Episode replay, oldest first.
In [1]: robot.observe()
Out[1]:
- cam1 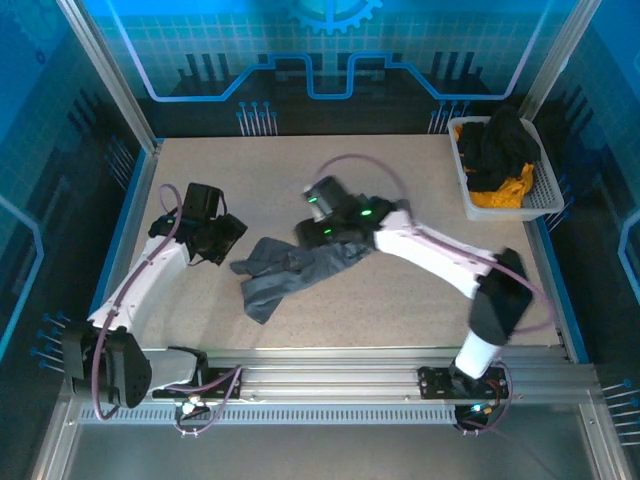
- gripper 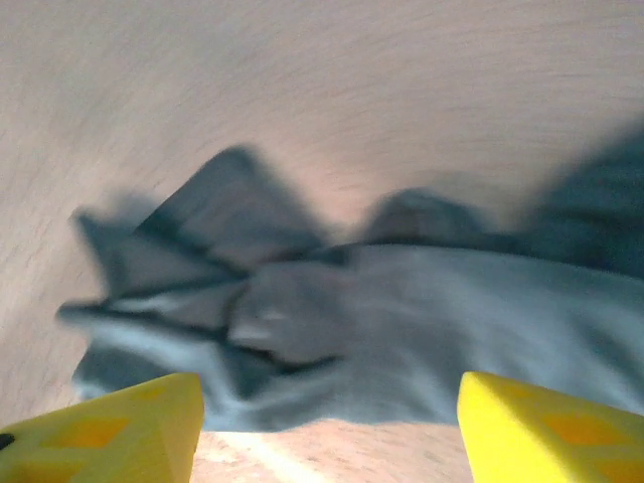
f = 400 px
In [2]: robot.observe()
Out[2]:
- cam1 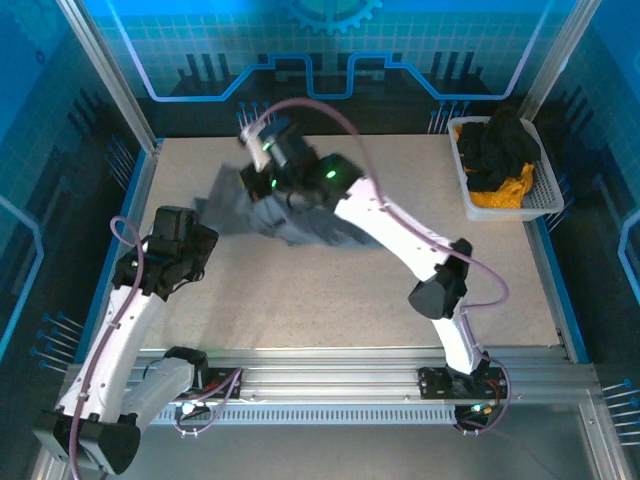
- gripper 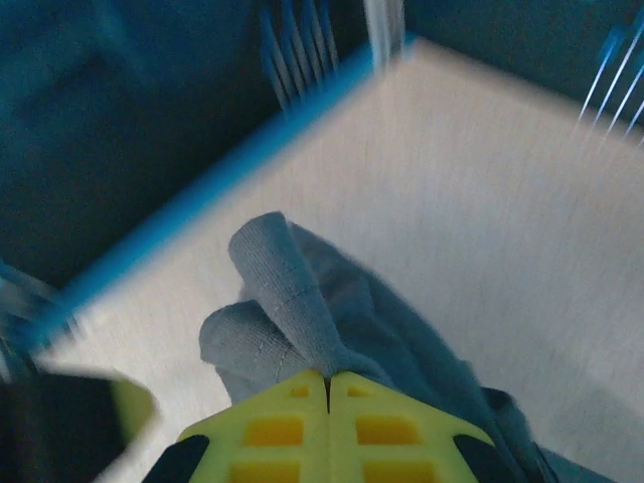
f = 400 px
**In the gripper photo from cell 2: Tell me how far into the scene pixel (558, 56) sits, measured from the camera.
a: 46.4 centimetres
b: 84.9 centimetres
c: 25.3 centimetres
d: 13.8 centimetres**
a

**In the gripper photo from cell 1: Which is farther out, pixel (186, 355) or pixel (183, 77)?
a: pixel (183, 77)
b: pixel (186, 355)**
a

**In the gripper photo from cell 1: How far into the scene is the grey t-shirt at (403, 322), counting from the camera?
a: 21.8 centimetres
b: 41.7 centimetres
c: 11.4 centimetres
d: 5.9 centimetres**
a

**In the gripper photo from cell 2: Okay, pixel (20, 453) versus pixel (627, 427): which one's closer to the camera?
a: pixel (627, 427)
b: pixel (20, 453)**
b

